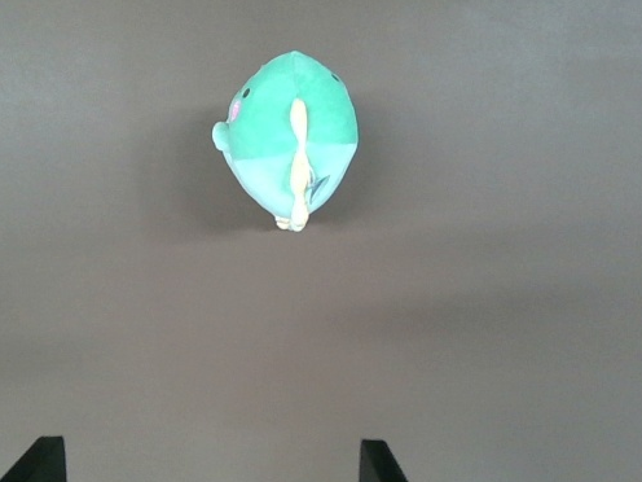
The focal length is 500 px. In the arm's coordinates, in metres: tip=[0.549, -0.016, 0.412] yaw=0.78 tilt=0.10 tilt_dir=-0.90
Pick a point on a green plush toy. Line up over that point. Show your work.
Green plush toy: pixel (289, 136)
Going straight down, the gripper lands at: (240, 241)
Error right in the picture ≈ 0.041 m
Error up in the picture ≈ 0.107 m
Picture right, in the arm's axes = (cos(yaw), sin(yaw)) = (cos(0.78), sin(0.78)) = (0.711, 0.703)
Picture up, in the arm's axes = (-sin(yaw), cos(yaw)) = (-0.703, 0.711)
Move = error right × picture right + error up × picture up = 0.041 × (0.711, 0.703) + 0.107 × (-0.703, 0.711) = (-0.046, 0.105) m
Goal = tip + move = (0.549, -0.016) + (-0.046, 0.105) = (0.503, 0.089) m
Distance to move = √((-0.046)² + 0.105²) = 0.115 m
Already lined up (within 0.02 m)? 0.115 ≥ 0.02, so no
